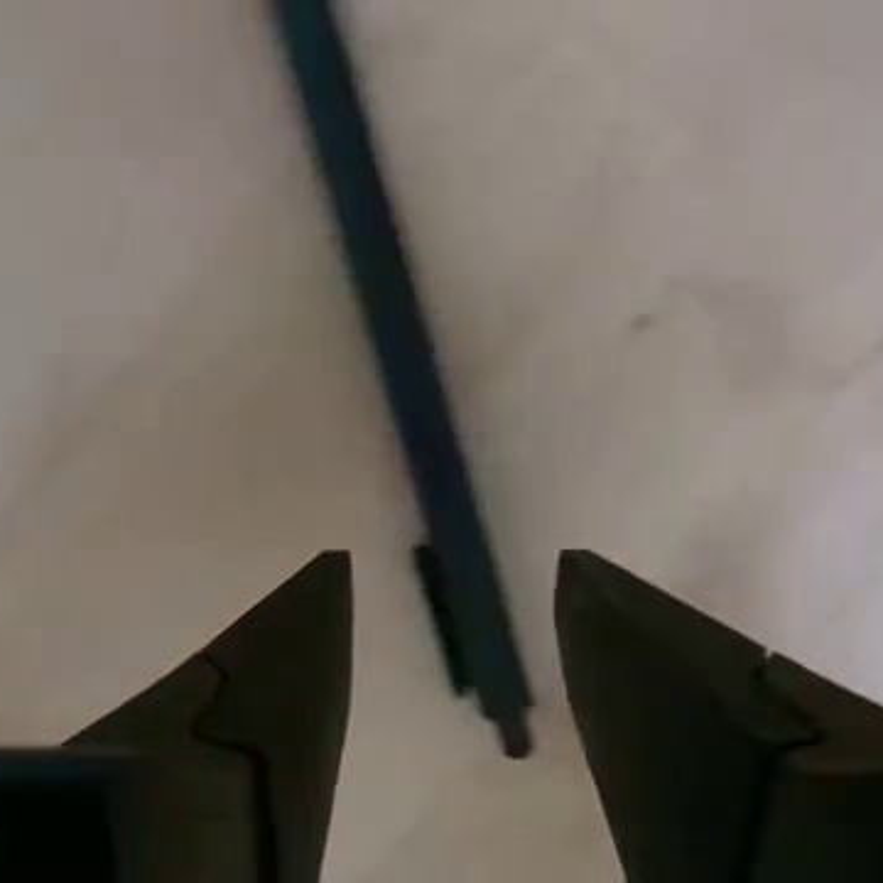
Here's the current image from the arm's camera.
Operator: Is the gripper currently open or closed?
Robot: The gripper is open.
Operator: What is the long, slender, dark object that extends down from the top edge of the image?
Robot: It is a pen.
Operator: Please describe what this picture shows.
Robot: A dark pen lies on a pale, faintly mottled surface, with its lower end between two dark gripper fingers.
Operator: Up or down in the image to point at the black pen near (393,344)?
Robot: Up.
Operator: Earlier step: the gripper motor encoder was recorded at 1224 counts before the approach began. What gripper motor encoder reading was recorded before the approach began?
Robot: 1224 counts
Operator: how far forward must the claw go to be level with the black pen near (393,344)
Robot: 4.0 centimetres.
